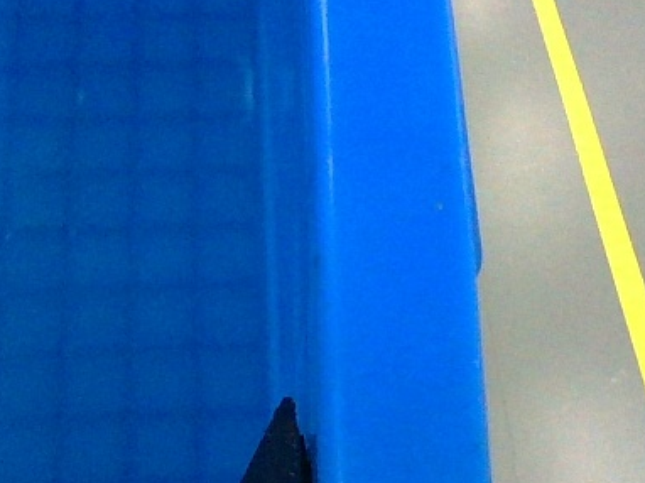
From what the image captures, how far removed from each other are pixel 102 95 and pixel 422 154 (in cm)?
19.7

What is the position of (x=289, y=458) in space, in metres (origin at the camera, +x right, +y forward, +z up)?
(-0.004, 0.073, -0.024)

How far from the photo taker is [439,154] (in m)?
0.072

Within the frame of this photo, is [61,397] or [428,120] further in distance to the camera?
[61,397]

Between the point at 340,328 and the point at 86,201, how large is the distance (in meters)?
0.184

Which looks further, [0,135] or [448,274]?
[0,135]

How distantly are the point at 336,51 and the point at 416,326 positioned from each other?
0.031 m

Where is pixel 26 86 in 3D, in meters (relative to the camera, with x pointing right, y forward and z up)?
(-0.107, 0.241, 0.056)

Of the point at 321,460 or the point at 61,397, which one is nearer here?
the point at 321,460

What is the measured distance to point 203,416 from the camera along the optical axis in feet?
0.699

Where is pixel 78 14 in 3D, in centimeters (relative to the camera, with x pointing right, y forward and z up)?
(-9.0, 25.0, 8.4)

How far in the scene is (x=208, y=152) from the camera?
0.239 metres

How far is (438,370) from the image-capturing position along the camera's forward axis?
2.66 inches

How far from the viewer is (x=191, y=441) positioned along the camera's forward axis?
21.1 centimetres

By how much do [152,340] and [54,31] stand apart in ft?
0.399

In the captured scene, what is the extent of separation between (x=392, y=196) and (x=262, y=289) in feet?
0.520

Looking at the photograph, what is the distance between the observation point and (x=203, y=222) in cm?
23.2

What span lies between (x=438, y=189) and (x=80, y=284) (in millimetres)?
178

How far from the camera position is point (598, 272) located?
4.223 ft

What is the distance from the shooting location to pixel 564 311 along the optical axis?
4.100ft

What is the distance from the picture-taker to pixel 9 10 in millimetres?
248
